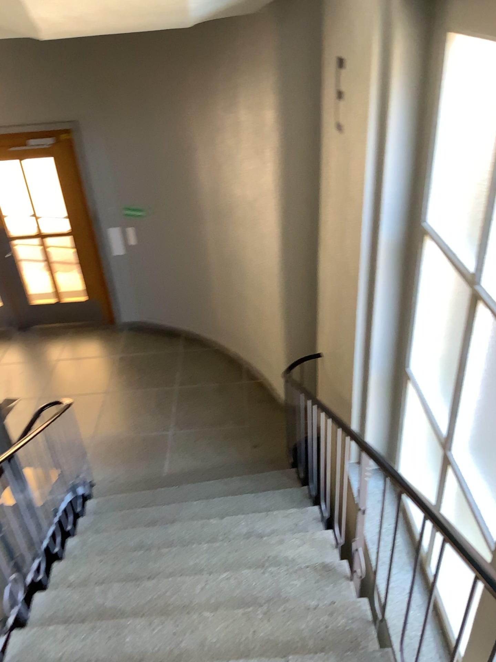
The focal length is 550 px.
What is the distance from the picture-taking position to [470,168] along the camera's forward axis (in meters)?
2.48

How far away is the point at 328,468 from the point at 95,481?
7.03ft

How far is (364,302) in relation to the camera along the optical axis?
3.05 metres

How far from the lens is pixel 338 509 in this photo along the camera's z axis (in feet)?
10.1

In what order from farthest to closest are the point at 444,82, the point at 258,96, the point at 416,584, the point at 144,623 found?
1. the point at 258,96
2. the point at 416,584
3. the point at 144,623
4. the point at 444,82

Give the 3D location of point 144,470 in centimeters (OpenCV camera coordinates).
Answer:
(-85, 122, 459)

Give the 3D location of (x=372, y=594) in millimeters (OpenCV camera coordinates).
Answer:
(543, 1176, 2389)

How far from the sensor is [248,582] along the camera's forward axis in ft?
9.08

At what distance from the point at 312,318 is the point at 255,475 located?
59.0 inches

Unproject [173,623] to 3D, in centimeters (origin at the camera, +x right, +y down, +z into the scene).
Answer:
(-34, 136, 251)

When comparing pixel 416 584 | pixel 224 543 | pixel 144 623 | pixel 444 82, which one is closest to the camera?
pixel 444 82

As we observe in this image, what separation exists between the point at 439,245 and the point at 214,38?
2784mm

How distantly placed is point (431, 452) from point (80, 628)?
1881 millimetres

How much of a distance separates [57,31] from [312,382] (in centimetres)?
319

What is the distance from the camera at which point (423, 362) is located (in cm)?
311

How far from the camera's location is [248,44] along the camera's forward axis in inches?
163

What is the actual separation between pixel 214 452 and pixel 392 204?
2973 millimetres

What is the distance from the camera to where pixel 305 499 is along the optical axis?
373 cm

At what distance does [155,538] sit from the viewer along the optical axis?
11.0ft

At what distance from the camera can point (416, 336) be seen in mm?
3041

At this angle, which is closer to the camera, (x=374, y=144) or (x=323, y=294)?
(x=374, y=144)

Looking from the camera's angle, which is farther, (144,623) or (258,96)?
(258,96)
